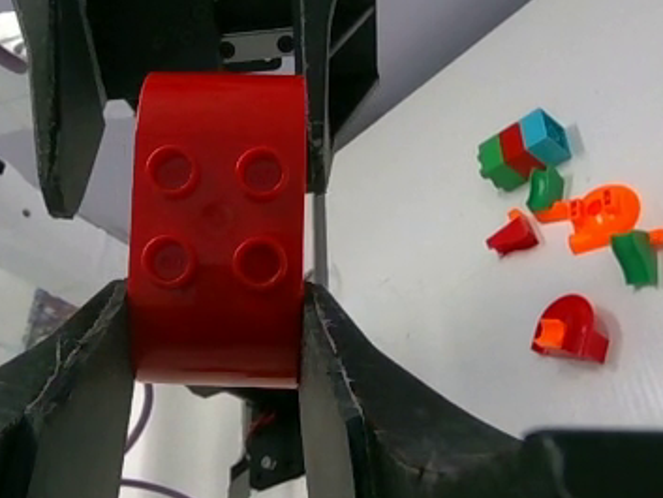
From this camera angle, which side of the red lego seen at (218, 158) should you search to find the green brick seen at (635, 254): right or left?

right

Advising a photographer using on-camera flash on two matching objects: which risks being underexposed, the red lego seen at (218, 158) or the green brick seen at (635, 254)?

the green brick

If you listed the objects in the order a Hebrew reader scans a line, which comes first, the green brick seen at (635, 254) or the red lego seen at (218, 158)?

the green brick

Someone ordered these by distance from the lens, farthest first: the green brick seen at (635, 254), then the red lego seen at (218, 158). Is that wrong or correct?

correct

